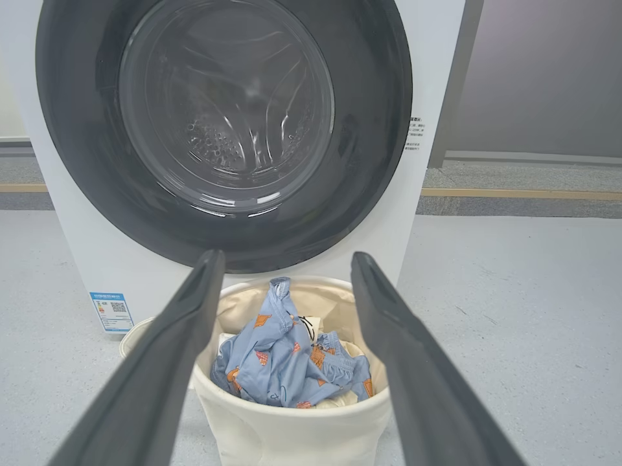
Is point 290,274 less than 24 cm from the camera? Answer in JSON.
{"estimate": false}
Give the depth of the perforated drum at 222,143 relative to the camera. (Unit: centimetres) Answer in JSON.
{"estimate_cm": 48.9}
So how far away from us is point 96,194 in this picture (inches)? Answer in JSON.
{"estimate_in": 17.6}
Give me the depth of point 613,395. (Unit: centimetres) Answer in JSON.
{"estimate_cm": 62.7}
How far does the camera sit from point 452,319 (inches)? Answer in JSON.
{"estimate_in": 31.4}
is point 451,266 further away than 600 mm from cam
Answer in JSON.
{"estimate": true}
